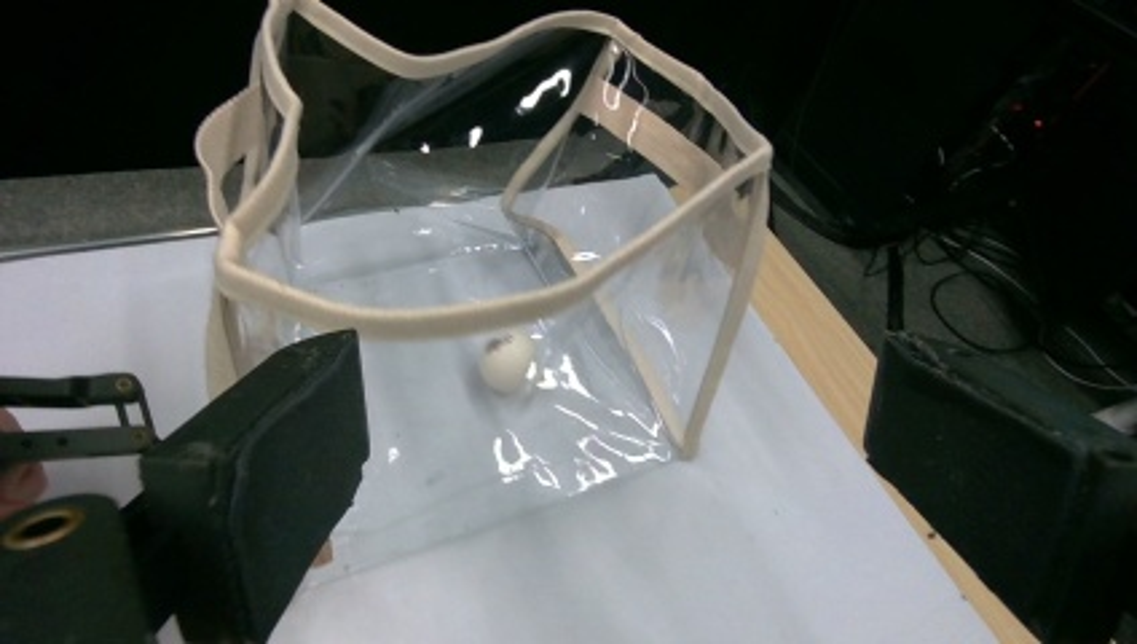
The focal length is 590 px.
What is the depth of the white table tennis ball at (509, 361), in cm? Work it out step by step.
Real size ≈ 3.5 cm
Opposite edges: (483, 351), (530, 370)
Apparent size = sqrt((530 - 483)^2 + (370 - 351)^2) = 51 px
Depth = focal length * real size / apparent size = 590 * 3.5 / 51 = 40.5 cm
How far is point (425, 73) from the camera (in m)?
0.279
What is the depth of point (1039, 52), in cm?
141.9
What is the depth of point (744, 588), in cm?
33.0
